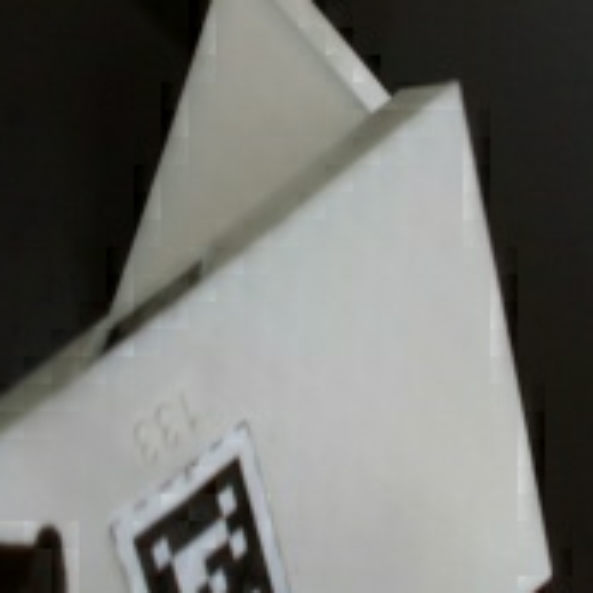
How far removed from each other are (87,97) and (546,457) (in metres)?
0.26

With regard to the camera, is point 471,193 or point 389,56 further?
point 389,56

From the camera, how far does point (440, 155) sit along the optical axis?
0.10 meters

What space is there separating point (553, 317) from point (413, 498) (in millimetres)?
227

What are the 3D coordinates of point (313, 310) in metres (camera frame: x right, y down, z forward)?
(0.003, 0.001, 0.096)

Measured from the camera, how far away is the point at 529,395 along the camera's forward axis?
298 mm

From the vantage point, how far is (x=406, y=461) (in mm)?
101

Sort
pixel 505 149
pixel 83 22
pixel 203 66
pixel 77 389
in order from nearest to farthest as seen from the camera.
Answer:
1. pixel 77 389
2. pixel 203 66
3. pixel 83 22
4. pixel 505 149

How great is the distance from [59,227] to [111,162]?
2.8 cm

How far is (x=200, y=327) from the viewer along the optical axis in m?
0.09

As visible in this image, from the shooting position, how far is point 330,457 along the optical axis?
99 mm

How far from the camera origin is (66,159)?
9.58 inches

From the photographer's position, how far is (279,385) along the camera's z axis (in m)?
0.10

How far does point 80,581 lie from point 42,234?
6.83 inches

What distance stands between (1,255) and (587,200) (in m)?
0.29

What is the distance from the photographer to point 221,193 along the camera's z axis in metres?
0.12

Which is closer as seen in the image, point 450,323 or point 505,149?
point 450,323

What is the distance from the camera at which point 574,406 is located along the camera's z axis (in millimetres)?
305

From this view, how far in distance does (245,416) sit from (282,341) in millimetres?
10

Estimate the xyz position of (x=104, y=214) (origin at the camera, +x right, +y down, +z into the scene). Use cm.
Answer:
(-8.8, -2.1, 24.9)

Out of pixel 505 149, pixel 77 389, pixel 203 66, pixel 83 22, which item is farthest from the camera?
pixel 505 149

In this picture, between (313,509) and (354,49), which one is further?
(354,49)

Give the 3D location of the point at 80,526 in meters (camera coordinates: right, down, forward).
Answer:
(-0.037, 0.022, 0.095)
